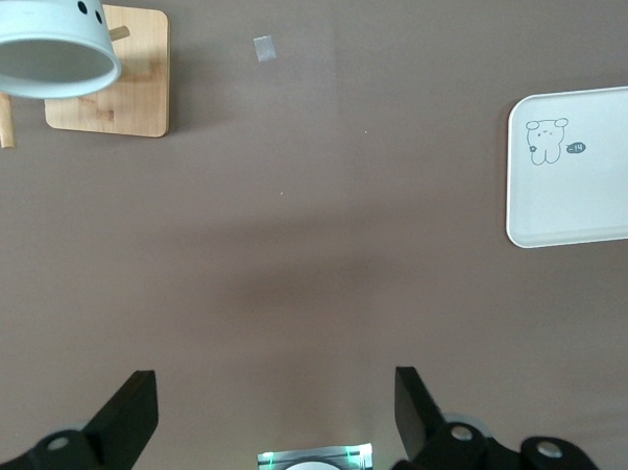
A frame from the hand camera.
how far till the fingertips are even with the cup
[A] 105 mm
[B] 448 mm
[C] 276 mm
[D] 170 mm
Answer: A
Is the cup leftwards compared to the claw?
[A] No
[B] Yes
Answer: B
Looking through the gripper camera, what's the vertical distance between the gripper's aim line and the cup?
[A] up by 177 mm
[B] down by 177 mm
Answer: A
